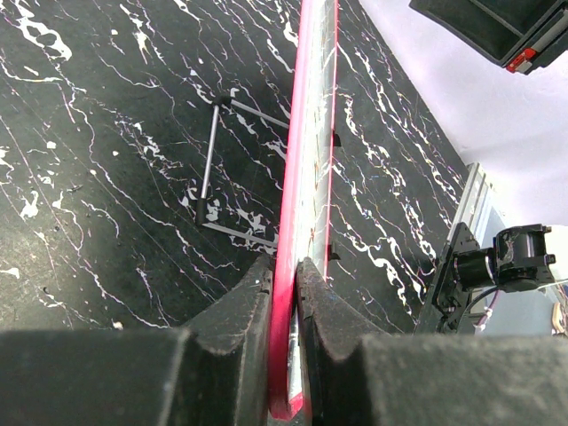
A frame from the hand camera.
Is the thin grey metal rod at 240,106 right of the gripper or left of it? left
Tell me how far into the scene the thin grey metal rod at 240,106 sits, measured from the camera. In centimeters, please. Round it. 43
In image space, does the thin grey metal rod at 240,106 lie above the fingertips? yes
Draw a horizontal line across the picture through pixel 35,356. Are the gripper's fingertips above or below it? above
